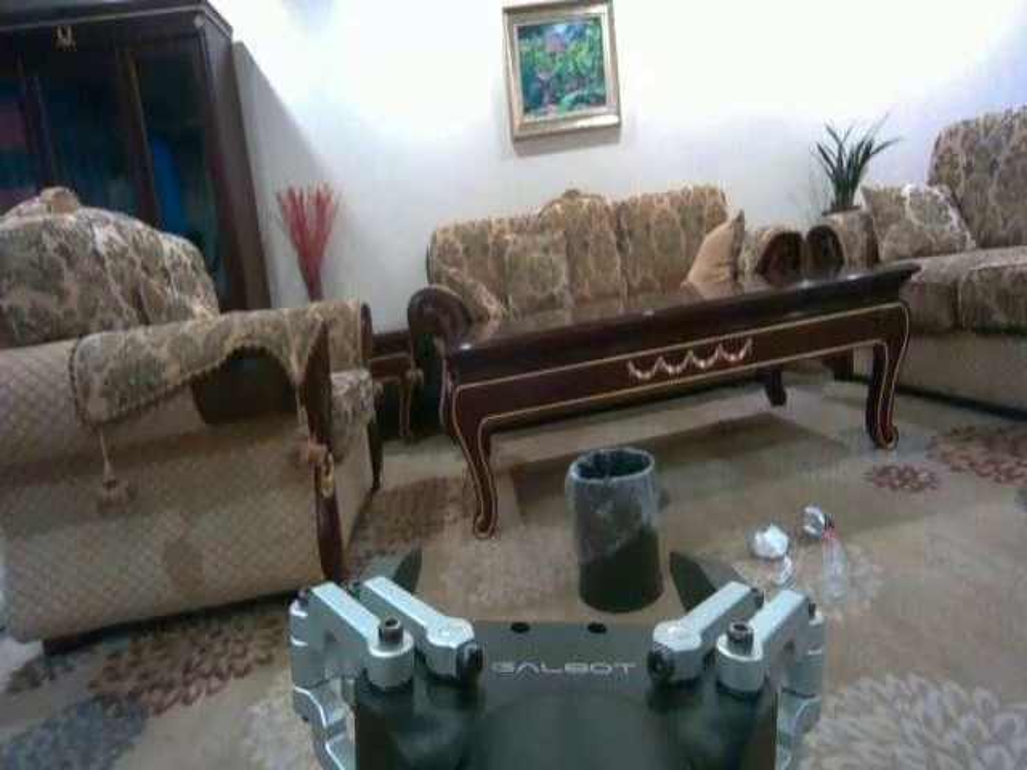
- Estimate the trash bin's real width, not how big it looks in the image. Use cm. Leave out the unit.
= 20
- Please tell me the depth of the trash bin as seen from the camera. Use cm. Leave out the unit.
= 126
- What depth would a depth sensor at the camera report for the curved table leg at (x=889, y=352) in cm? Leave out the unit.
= 184
